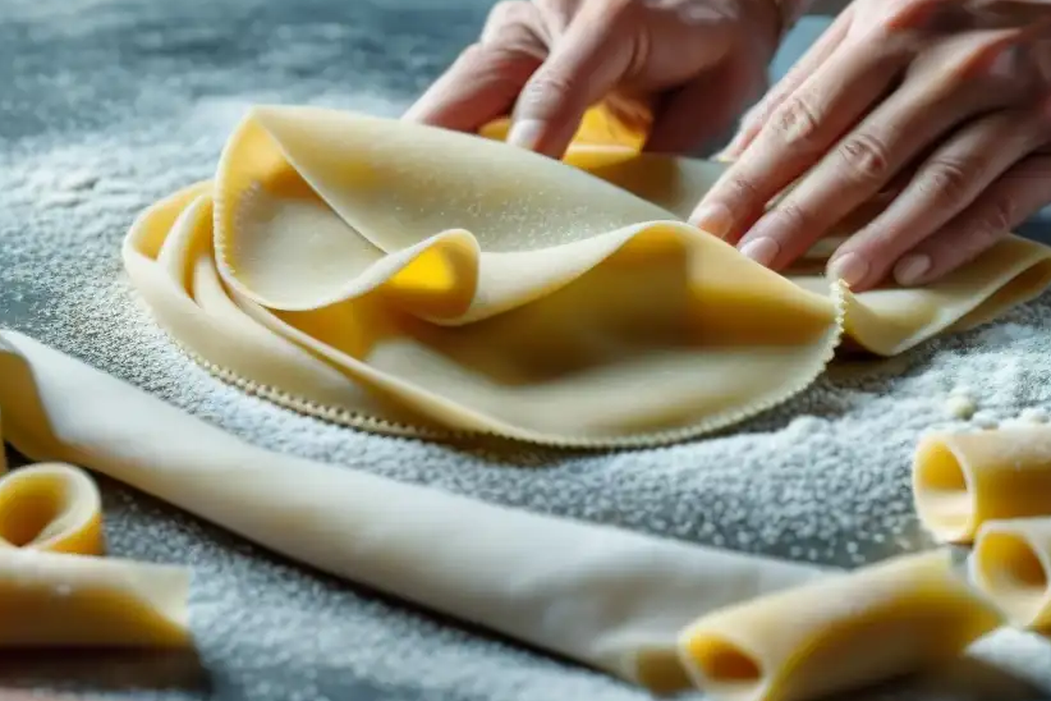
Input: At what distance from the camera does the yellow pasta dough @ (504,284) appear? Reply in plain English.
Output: 33.4 inches from the camera.
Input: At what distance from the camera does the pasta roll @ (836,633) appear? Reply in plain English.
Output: 27.6 inches from the camera.
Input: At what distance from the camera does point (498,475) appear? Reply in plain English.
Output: 31.6 inches from the camera.
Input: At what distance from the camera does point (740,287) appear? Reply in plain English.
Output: 33.9 inches from the camera.
